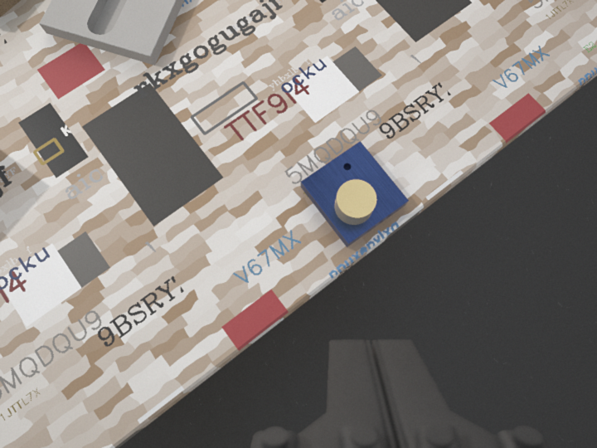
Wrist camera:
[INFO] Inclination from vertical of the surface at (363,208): 90°
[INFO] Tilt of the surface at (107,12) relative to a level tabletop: 1°
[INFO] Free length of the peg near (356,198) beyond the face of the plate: 2.1 cm
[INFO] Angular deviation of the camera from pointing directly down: 15°
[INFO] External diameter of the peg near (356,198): 3.1 cm
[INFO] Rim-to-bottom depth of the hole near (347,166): 0.7 cm
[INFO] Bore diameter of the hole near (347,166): 0.6 cm
